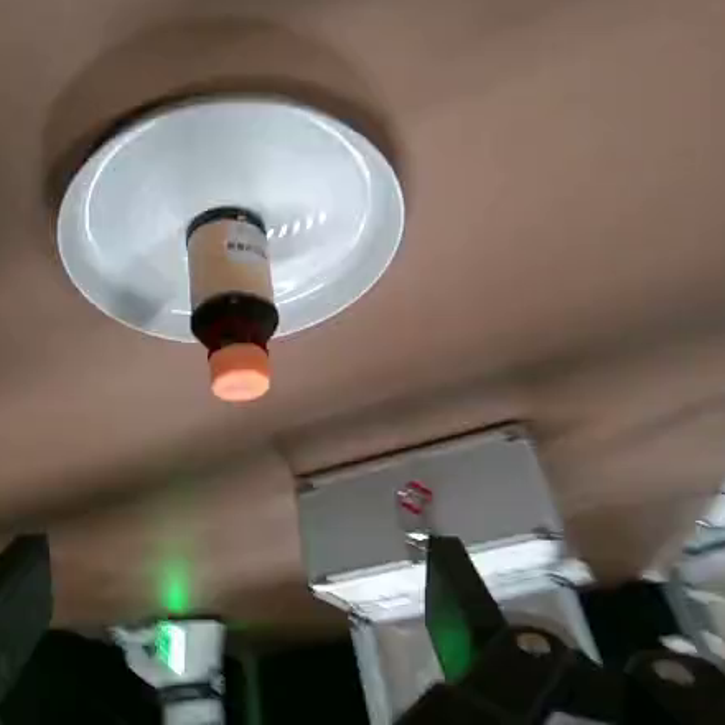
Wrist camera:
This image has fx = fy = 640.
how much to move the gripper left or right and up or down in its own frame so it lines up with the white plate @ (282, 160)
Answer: Right by 8 mm, then up by 117 mm.
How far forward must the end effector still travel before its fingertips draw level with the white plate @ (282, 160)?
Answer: 177 mm.
